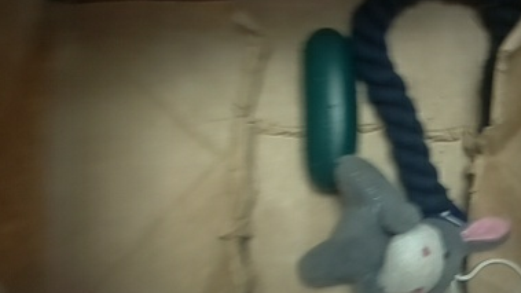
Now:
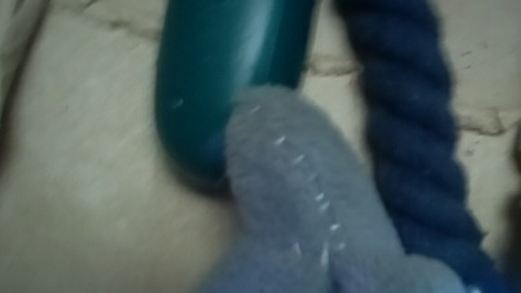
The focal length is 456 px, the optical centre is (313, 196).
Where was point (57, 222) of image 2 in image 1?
[276, 214]
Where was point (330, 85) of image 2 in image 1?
[372, 135]
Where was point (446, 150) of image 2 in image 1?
[424, 158]
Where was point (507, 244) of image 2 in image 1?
[465, 190]
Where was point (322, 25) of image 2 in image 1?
[364, 110]
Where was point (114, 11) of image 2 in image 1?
[281, 128]
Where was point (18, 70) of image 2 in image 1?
[250, 160]
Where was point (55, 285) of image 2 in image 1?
[280, 238]
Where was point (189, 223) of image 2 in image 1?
[324, 206]
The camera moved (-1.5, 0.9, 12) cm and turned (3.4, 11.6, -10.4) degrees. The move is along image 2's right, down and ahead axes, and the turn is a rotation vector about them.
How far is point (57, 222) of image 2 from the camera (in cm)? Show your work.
In image 1: (276, 214)
Lens distortion: too large to triangulate
Estimated depth ≈ 7.5 cm
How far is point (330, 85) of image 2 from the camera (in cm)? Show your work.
In image 1: (372, 135)
Lens distortion: small
Corrected for the turn = (372, 135) rotated by (-3.4, -11.6, 10.4) degrees = (287, 166)
Parallax in y = 166 - 85 = 81 px
Pixels from centre = 166 - 196 = -30 px
Depth = (focal length · move down - pixels from centre · move ahead) / parallax = (456 · 0.9 - (-30) · 12) / 81 = (410.4 - (-360)) / 81 = 770.4 / 81 = 9.5 cm
